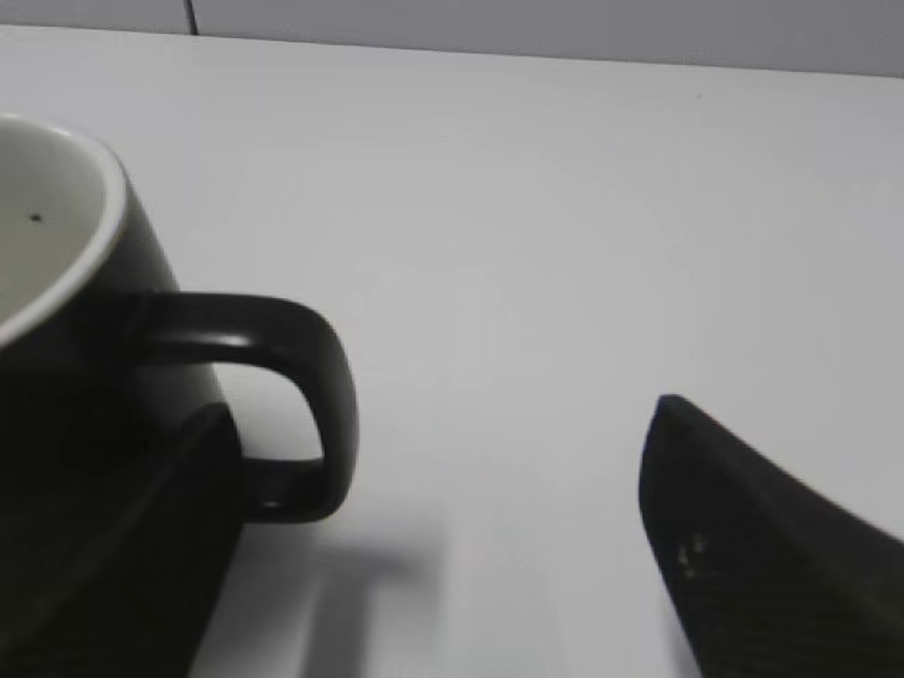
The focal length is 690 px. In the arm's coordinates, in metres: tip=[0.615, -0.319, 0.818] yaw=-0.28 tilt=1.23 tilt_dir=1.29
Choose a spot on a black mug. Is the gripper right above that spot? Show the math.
Black mug: pixel (120, 441)
Spot straight below the gripper: (445, 581)
Error right in the picture ≈ -0.051 m
Error up in the picture ≈ -0.002 m
Picture right, in the arm's axes = (cos(yaw), sin(yaw)) = (cos(-0.28), sin(-0.28)) = (0.961, -0.276)
Picture up, in the arm's axes = (-sin(yaw), cos(yaw)) = (0.276, 0.961)
Move = error right * picture right + error up * picture up = -0.051 * (0.961, -0.276) + (-0.002) * (0.276, 0.961) = (-0.050, 0.012) m
New position = tip + move = (0.615, -0.319) + (-0.050, 0.012) = (0.565, -0.307) m
Distance to move = sqrt((-0.050)^2 + 0.012^2) = 0.051 m
Lined up (within 0.02 m)? 0.051 >= 0.02, so no
